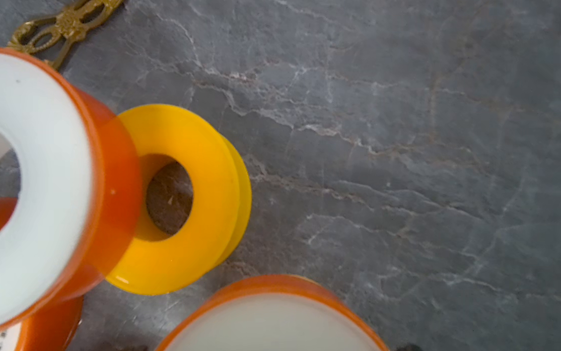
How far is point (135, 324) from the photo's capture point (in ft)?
0.432

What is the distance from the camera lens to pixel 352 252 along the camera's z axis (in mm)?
129

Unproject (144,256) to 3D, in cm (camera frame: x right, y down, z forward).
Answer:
(-4.4, 2.4, 10.9)

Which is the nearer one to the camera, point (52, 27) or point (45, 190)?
point (45, 190)

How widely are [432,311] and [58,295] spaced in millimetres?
121

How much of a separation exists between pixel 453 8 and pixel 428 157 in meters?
0.056

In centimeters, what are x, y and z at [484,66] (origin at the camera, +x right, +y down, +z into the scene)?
(7.8, -3.9, 13.1)

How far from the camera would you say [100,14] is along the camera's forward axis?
137 mm

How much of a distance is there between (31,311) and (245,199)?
65 millimetres

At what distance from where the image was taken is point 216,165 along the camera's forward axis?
109 millimetres

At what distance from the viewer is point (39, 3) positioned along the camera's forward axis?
14.3 cm

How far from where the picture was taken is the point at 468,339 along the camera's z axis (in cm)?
12.4

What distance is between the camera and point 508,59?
0.131 meters

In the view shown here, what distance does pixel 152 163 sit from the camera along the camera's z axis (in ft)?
0.390

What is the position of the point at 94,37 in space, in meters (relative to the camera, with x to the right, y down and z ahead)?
(-0.079, -0.055, 0.140)

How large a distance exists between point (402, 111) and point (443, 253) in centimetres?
5.2

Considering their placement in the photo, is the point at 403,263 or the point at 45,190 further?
the point at 403,263

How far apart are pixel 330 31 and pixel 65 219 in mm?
111

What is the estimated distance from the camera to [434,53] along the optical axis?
0.434ft

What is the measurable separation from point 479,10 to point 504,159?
0.055 metres

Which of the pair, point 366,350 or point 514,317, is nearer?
point 366,350
